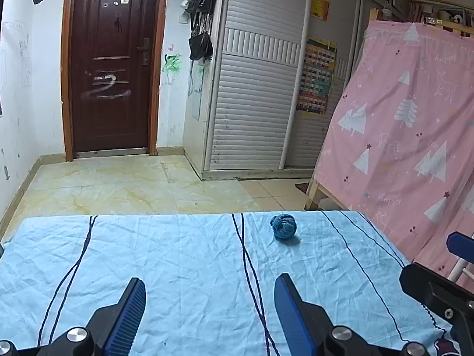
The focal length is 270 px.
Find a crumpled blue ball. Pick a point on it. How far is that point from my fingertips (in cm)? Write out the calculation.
Where the fingertips would meet: at (207, 285), depth ~ 13.1 cm
Crumpled blue ball: at (282, 227), depth ~ 35.4 cm
Forward = object depth - fingertip depth = 35.4 - 13.1 = 22.3 cm
Right of the fingertips ~ 10.1 cm
Down from the fingertips ~ -1.9 cm
Straight-line distance = sqrt(forward**2 + right**2 + down**2) = sqrt(22.3**2 + 10.1**2 + (-1.9)**2) = 24.6 cm
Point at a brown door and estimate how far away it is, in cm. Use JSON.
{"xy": [114, 62], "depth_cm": 201.2}
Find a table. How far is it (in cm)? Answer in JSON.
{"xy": [180, 259], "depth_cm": 31.1}
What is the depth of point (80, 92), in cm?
203.9
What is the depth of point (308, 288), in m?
0.290
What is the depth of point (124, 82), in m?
2.140
